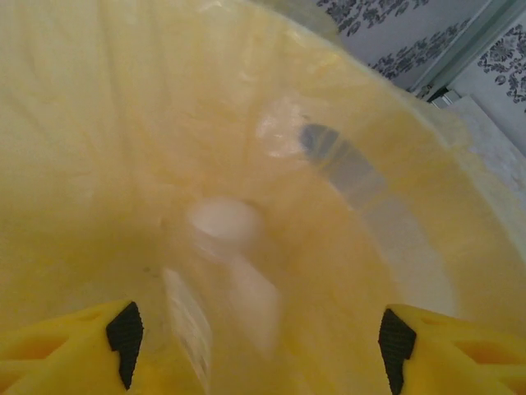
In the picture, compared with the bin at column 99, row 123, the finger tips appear lower.
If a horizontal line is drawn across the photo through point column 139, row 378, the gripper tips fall above it.
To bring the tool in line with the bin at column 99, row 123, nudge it left.
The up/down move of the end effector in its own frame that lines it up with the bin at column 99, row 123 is 3.5 cm up.
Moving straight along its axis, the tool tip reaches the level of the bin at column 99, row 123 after 9.6 cm.
